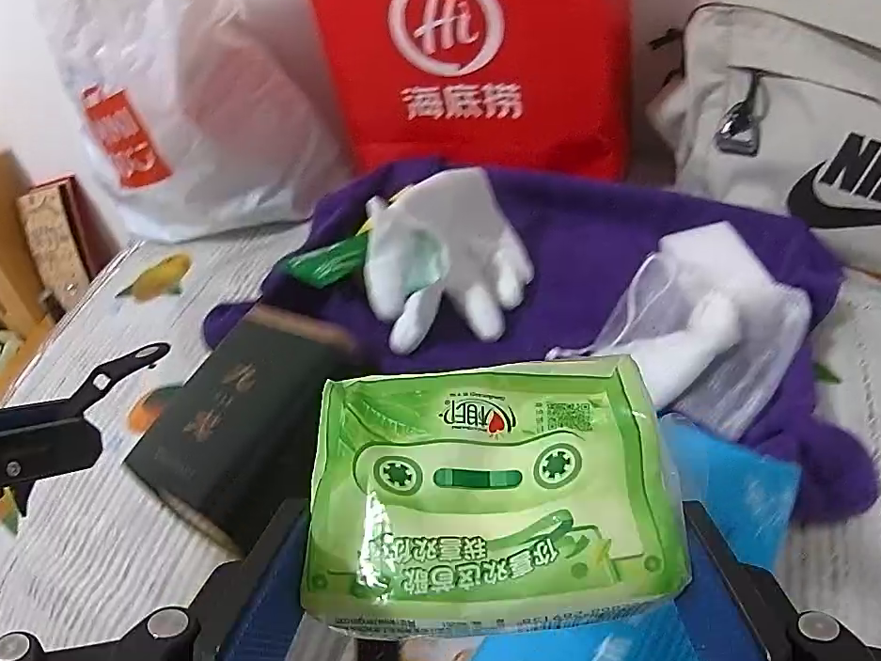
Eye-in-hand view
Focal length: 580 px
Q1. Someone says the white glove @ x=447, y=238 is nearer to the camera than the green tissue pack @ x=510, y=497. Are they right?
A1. no

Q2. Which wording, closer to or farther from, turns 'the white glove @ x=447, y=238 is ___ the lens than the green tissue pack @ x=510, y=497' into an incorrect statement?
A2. closer to

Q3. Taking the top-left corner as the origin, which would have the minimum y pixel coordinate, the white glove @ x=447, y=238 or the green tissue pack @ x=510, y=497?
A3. the white glove

